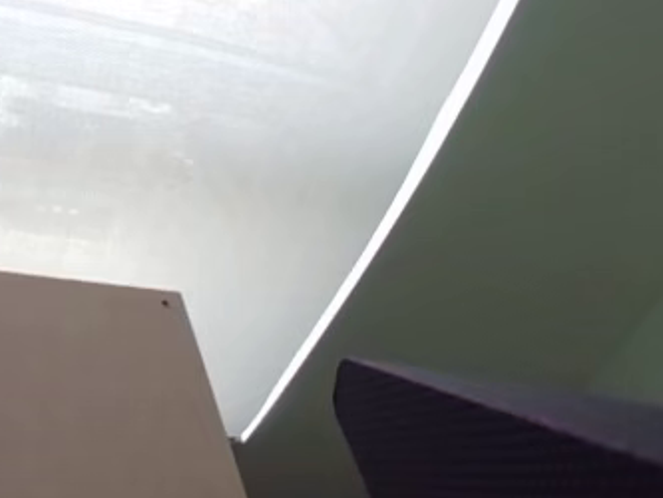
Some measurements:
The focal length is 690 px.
Question: How far away does point 265,90 sit from the point where this was shot?
A: 307 mm
B: 662 mm
Answer: B

Question: How far does the camera sit from point 409,345?
A: 1067 mm
B: 1632 mm
Answer: A

Question: Is it the case that point 0,28 lies farther from the camera than point 156,154?
A: No
B: Yes
Answer: A

Question: Say the depth of point 389,94.
A: 518 mm
B: 1041 mm
C: 366 mm
D: 735 mm
Answer: D

Question: is the camera less than 1000 mm away from point 218,323
A: No
B: Yes
Answer: B

